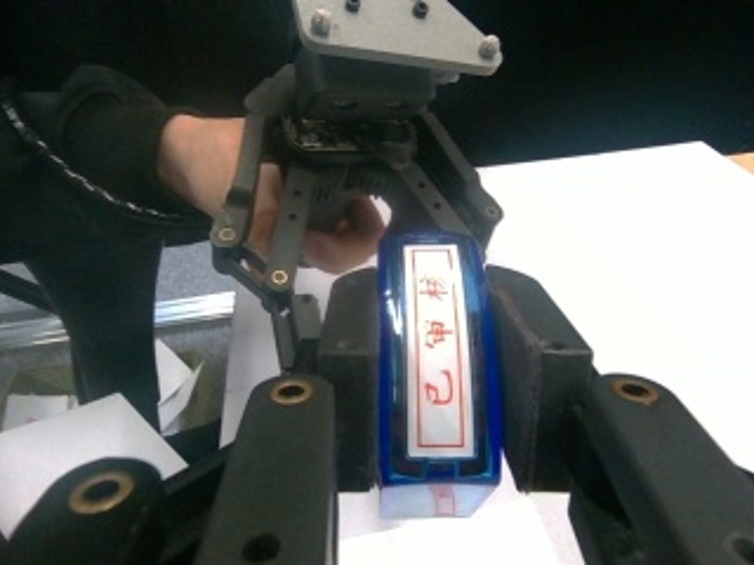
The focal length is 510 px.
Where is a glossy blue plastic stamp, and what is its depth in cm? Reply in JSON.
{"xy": [439, 403], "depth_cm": 8.3}
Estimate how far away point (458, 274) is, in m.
0.092
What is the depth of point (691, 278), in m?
0.386
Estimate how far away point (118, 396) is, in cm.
36.0
